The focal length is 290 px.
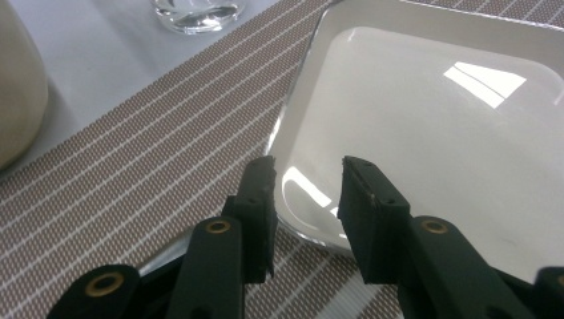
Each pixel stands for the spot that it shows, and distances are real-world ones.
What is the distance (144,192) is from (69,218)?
0.119ft

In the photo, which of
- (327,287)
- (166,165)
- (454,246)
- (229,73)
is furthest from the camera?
(229,73)

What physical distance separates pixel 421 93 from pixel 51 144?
20.5 cm

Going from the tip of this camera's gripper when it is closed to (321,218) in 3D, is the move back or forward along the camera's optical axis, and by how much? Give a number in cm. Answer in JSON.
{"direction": "forward", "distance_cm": 2.1}

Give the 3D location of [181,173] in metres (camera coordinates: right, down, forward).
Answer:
(-0.050, 0.007, 0.145)

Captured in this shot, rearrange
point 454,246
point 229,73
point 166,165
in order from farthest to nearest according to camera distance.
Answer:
point 229,73, point 166,165, point 454,246

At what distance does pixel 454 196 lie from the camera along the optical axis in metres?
0.136

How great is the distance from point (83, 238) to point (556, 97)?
255 millimetres

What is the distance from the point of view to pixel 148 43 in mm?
187

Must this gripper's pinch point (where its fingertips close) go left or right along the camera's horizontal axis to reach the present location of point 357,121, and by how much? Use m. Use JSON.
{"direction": "right", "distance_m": 0.032}

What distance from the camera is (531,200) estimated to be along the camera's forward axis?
0.440ft

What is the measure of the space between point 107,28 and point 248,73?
0.107 metres

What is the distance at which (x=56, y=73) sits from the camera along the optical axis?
0.583 feet

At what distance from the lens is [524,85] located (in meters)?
0.163

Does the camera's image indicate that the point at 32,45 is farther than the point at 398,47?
No

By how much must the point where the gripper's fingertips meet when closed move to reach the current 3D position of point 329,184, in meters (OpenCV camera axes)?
(0.014, 0.005, 0.027)

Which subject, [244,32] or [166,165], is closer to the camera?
[166,165]

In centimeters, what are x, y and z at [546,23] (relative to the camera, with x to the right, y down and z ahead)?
(16.9, -8.7, 18.4)

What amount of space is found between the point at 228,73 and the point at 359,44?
83 millimetres

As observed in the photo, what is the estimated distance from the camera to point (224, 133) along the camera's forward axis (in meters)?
0.155

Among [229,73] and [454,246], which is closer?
[454,246]

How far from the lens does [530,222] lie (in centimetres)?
13.0

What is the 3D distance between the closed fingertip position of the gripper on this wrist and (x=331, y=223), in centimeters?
3.3

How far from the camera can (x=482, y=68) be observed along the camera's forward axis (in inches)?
6.64

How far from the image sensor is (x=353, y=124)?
154 millimetres

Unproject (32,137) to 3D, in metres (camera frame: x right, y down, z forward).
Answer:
(-0.128, -0.011, 0.147)

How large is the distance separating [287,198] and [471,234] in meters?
0.084
